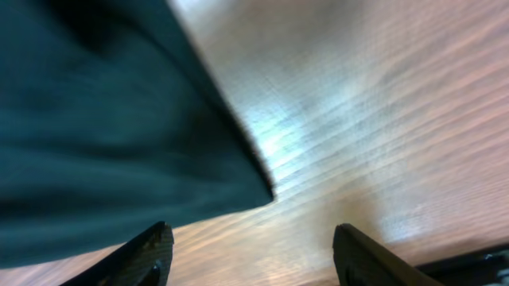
**Is the black cloth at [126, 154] positioned to the left or right of the gripper in this frame?**
Left

**What's the along-axis gap between the gripper tips and the black cloth?**
7.1 cm

